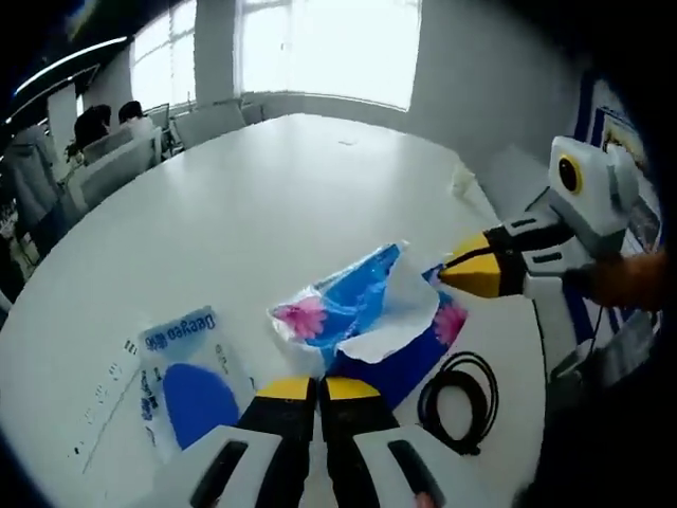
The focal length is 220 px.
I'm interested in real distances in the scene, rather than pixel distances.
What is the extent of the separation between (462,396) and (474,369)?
1.64 inches

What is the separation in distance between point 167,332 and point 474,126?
2.226 meters

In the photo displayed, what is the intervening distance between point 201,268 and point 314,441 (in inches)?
10.77

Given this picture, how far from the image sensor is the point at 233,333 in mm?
239

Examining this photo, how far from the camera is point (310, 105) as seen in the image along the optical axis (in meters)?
1.778

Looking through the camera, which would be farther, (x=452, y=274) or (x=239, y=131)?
(x=239, y=131)

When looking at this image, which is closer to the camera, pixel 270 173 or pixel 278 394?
pixel 278 394

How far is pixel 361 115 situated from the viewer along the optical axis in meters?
1.692

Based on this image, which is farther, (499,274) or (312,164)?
(312,164)

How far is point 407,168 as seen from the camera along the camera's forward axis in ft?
1.971

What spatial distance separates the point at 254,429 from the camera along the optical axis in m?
0.060

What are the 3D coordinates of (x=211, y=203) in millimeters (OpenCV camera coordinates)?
(-243, -136, 409)

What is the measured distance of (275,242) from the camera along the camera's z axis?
0.342 m

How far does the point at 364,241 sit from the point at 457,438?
0.314 metres

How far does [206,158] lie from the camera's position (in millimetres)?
593

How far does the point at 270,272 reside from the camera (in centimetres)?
30.3

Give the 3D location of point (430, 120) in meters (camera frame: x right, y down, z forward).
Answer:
(0.882, -1.285, 1.480)

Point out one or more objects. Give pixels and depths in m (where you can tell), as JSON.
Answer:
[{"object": "white tabletop", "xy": [264, 201], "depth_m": 0.418}, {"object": "flat blue-and-white packet", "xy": [186, 377], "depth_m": 0.177}, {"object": "coiled black cable", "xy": [458, 402]}]
